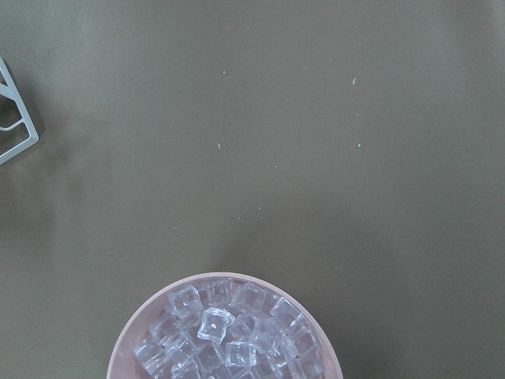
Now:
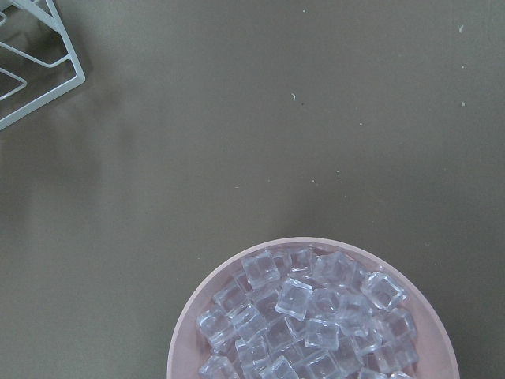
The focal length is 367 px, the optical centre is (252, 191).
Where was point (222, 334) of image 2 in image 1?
[157, 360]
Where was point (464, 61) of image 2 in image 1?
[358, 109]
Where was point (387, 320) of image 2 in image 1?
[296, 337]
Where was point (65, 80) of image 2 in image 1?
[20, 140]
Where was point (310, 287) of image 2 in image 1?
[228, 313]
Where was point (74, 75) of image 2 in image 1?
[28, 136]
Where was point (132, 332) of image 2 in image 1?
[88, 363]
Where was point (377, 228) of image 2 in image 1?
[295, 256]
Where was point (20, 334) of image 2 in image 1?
out of view
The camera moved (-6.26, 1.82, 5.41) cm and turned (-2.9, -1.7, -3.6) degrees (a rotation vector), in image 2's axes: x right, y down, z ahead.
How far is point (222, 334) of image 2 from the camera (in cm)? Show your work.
In image 1: (157, 360)
Lens distortion: small
Corrected for the turn = (157, 360) rotated by (2.9, 1.7, 3.6) degrees = (161, 331)
Parallax in x = 161 − 222 = -61 px
Pixels from centre = 161 − 252 = -91 px
Depth = (focal length × move right − pixels from centre × move ahead) / parallax = (367 × (-6.26) − (-91) × 5.41) / (-61) = (-2297.42 − (-492.31)) / (-61) = -1805.11 / (-61) = 29.6 cm
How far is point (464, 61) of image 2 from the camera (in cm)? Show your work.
In image 1: (358, 109)
Lens distortion: small
Corrected for the turn = (358, 109) rotated by (2.9, 1.7, 3.6) degrees = (377, 96)
Parallax in x = 377 − 464 = -87 px
Pixels from centre = 377 − 252 = 125 px
Depth = (focal length × move right − pixels from centre × move ahead) / parallax = (367 × (-6.26) − 125 × 5.41) / (-87) = (-2297.42 − 676.25) / (-87) = -2973.67 / (-87) = 34.2 cm
